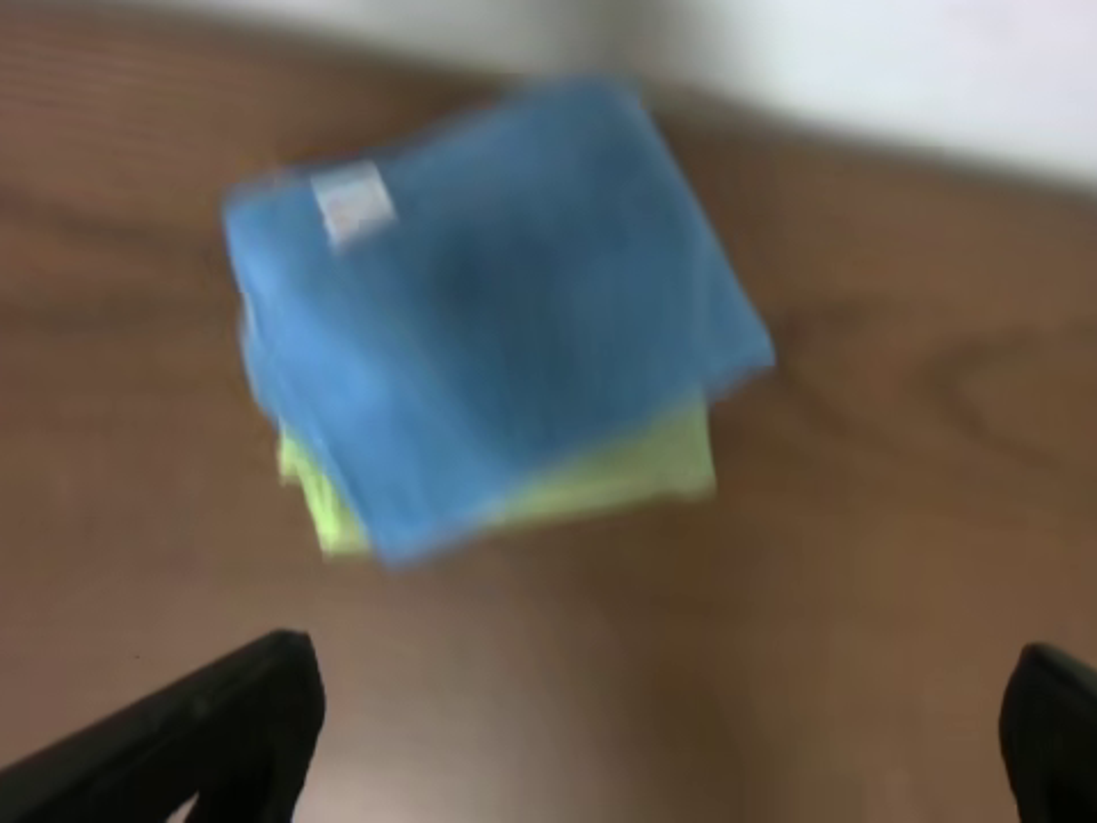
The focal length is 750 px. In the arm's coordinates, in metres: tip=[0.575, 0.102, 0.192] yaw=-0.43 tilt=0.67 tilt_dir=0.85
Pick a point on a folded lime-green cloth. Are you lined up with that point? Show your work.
Folded lime-green cloth: at (606, 476)
Where the gripper would land if it went straight down: (539, 588)
Gap right in the picture: about 0.022 m
Gap up in the picture: about 0.042 m
Picture right, in the arm's axes = (cos(yaw), sin(yaw)) = (cos(-0.43), sin(-0.43)) = (0.909, -0.417)
Picture up, in the arm's axes = (-sin(yaw), cos(yaw)) = (0.417, 0.909)
Move = gap right * picture right + gap up * picture up = 0.022 * (0.909, -0.417) + 0.042 * (0.417, 0.909) = (0.038, 0.029) m
Target = tip + move = (0.575, 0.102) + (0.038, 0.029) = (0.613, 0.131) m
Length of the move = sqrt(0.038^2 + 0.029^2) = 0.048 m
Lined up (within 0.02 m)? 0.048 >= 0.02, so no
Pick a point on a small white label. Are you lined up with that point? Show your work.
Small white label: at (348, 211)
Where the gripper would land if it went straight down: (539, 588)
Gap right in the picture: about -0.066 m
Gap up in the picture: about 0.116 m
Picture right, in the arm's axes = (cos(yaw), sin(yaw)) = (cos(-0.43), sin(-0.43)) = (0.909, -0.417)
Picture up, in the arm's axes = (-sin(yaw), cos(yaw)) = (0.417, 0.909)
Move = gap right * picture right + gap up * picture up = -0.066 * (0.909, -0.417) + 0.116 * (0.417, 0.909) = (-0.012, 0.133) m
Target = tip + move = (0.575, 0.102) + (-0.012, 0.133) = (0.563, 0.235) m
Length of the move = sqrt((-0.012)^2 + 0.133^2) = 0.134 m
Lined up (within 0.02 m)? 0.134 >= 0.02, so no
